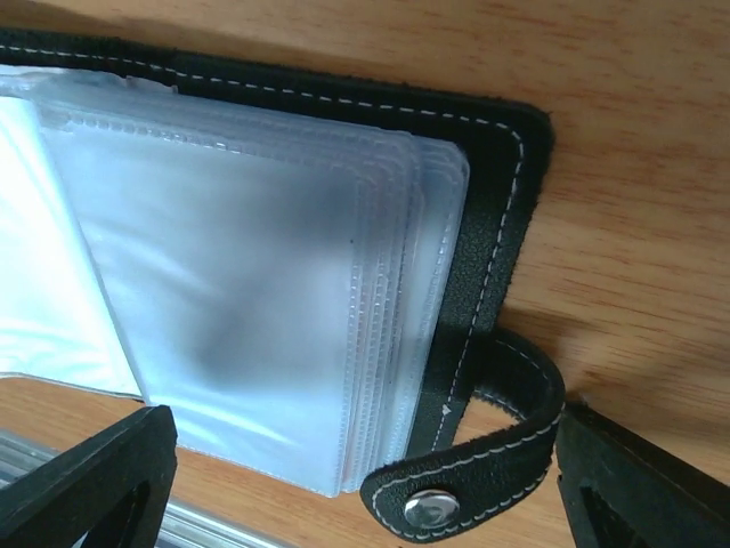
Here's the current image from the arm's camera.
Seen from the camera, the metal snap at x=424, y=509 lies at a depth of 74 mm.
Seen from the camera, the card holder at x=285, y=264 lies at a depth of 78 mm.
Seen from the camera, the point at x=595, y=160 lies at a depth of 63 mm.
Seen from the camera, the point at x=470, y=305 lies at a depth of 80 mm.
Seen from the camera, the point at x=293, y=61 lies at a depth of 68 mm.
